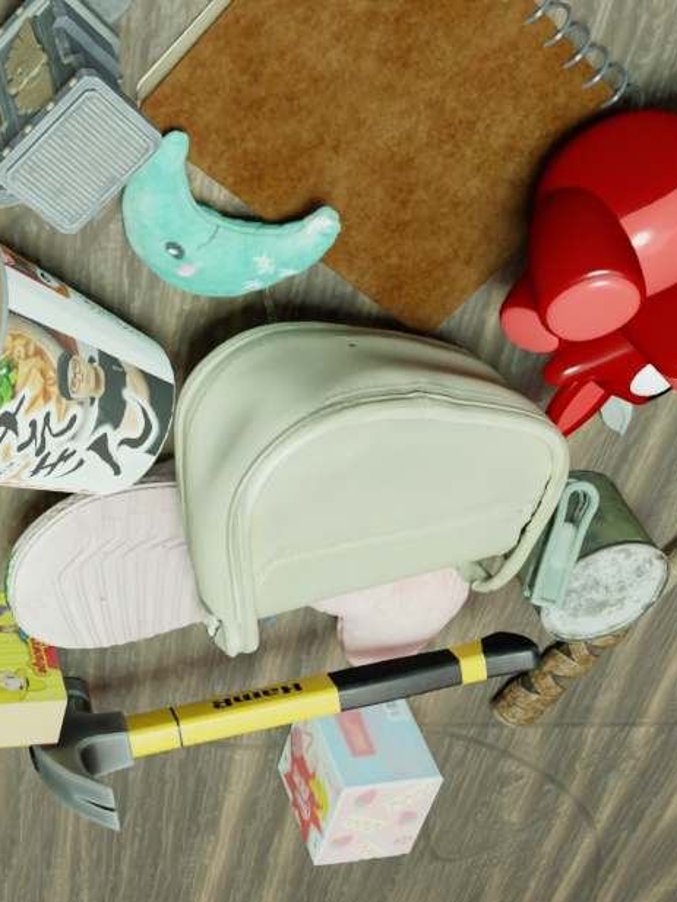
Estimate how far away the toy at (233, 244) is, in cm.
65.4
